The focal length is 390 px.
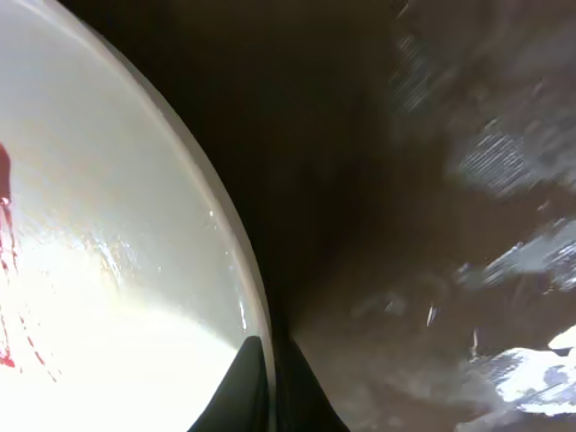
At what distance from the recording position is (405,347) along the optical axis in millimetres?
92

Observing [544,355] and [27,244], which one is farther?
[27,244]

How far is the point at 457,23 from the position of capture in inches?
2.65

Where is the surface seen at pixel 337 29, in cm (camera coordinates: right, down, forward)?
(0.9, -3.5, 7.2)

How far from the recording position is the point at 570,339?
81 millimetres

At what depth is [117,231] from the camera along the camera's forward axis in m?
0.102

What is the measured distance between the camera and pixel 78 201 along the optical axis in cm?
10.2

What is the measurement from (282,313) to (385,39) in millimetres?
66

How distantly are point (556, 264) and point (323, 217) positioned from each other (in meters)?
0.046

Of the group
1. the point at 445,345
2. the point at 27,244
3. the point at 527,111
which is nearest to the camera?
the point at 527,111

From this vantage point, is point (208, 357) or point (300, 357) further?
point (208, 357)

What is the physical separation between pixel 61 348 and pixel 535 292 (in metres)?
0.136

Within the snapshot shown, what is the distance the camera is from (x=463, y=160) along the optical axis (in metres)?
0.075

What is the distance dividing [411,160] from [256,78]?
0.115 ft

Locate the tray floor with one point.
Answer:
(562, 251)

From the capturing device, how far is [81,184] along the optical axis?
0.100m

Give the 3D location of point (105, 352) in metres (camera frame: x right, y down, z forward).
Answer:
(-0.058, 0.043, 0.120)

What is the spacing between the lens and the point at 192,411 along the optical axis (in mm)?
118
